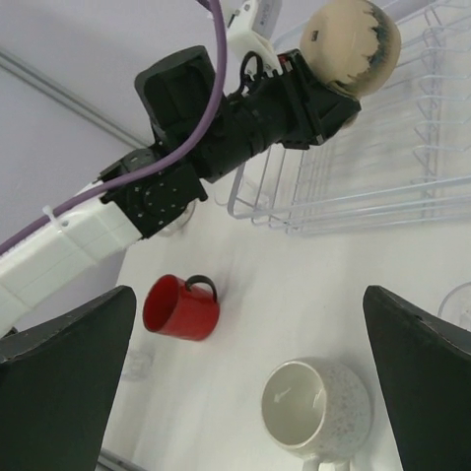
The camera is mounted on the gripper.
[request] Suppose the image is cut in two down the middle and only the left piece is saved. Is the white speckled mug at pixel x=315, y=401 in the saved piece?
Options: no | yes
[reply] no
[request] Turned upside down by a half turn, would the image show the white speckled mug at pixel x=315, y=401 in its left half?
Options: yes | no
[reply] yes
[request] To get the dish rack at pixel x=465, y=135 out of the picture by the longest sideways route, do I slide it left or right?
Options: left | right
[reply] left
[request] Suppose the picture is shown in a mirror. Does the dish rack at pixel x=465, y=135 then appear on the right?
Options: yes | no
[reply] no
